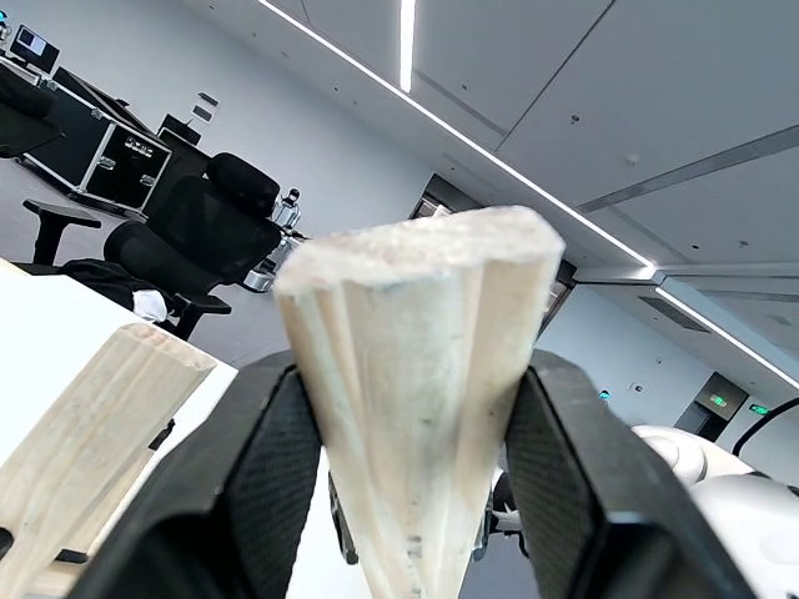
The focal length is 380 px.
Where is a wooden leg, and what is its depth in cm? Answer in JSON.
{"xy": [412, 317], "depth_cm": 6.5}
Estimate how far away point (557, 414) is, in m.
0.063
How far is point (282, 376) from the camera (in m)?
0.073
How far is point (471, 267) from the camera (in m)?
0.063
